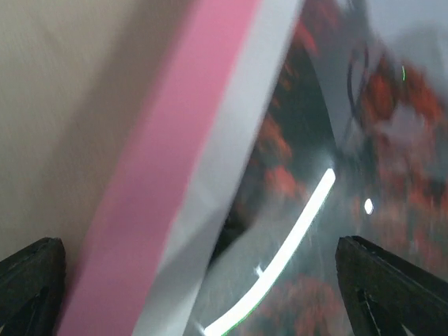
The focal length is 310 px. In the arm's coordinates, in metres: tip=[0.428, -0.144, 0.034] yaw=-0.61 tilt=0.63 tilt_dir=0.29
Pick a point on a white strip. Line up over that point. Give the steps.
White strip: at (252, 298)
Spot straight below the gripper: (180, 241)
Offset right in the picture ≈ 0.033 m
Offset up in the picture ≈ -0.027 m
Picture right, in the arm's axes = (cos(yaw), sin(yaw)) = (cos(-0.61), sin(-0.61)) = (0.820, -0.573)
Picture up, in the arm's axes = (-sin(yaw), cos(yaw)) = (0.573, 0.820)
Move = offset right · picture right + offset up · picture up = 0.033 · (0.820, -0.573) + (-0.027) · (0.573, 0.820) = (0.012, -0.041) m
Goal = tip + move = (0.428, -0.144) + (0.012, -0.041) = (0.440, -0.185) m
Length of the move = √(0.012² + (-0.041)²) = 0.043 m
Already lined up (within 0.02 m)? 0.043 ≥ 0.02, so no
